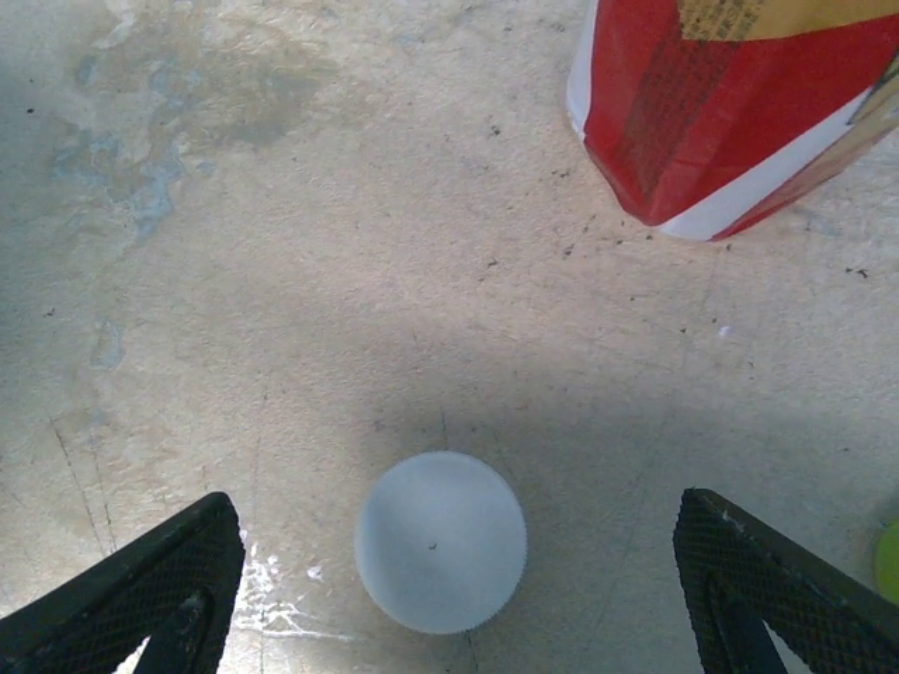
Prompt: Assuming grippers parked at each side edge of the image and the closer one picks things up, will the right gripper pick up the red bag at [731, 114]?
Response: yes

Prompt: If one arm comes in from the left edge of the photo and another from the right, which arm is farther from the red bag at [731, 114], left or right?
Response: left

